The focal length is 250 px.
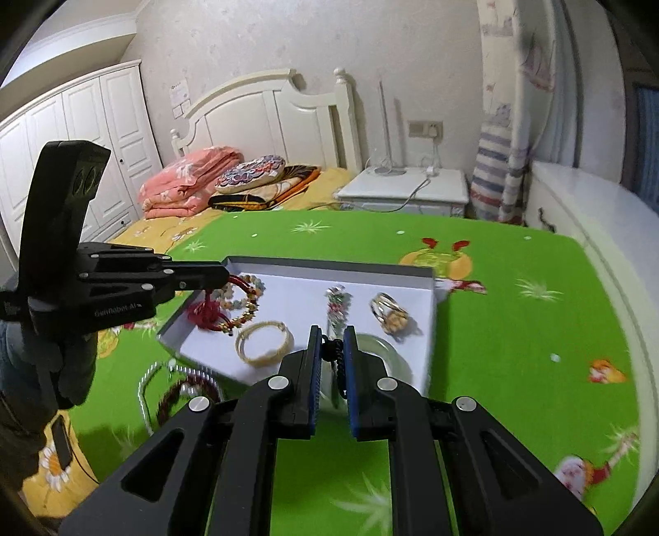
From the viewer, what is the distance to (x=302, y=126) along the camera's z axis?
4.085ft

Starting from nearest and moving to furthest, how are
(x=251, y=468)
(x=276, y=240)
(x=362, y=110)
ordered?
(x=251, y=468) < (x=276, y=240) < (x=362, y=110)

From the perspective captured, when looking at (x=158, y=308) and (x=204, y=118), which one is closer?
(x=158, y=308)

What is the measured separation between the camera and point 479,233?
357mm

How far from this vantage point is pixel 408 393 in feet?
0.223

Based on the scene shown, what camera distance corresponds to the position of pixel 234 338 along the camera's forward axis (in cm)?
27.1

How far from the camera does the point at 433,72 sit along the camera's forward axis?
84.1 cm

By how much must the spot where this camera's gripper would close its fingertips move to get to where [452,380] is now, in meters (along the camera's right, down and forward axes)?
(0.104, 0.057, 0.061)

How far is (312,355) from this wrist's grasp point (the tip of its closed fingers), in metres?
0.038

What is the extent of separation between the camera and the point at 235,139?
4.753ft

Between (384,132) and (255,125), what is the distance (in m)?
0.801

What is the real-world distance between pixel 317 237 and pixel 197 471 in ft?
1.315

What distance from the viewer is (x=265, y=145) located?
1407mm

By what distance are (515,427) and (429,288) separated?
0.586ft

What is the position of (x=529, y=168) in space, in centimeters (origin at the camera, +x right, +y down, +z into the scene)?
(59.1, -31.2, 53.8)

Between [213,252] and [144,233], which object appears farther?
[144,233]

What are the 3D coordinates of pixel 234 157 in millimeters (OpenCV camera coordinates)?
(-632, -754, 1463)

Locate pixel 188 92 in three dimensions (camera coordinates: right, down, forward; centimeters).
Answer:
(-111.6, -140.5, 136.7)

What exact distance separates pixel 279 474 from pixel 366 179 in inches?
44.95

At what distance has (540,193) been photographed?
0.489 metres

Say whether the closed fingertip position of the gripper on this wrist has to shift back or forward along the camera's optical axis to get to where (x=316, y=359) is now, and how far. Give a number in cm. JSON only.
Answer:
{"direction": "back", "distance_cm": 3.8}

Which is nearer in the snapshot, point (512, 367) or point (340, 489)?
point (340, 489)

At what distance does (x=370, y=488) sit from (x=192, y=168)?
1538 millimetres

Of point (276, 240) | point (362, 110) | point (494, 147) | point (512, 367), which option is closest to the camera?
point (512, 367)

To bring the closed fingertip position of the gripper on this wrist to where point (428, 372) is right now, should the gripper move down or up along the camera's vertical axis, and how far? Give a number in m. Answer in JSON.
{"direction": "down", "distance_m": 0.039}

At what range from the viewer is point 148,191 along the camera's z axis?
4.449 ft

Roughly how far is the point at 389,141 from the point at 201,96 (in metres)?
1.433
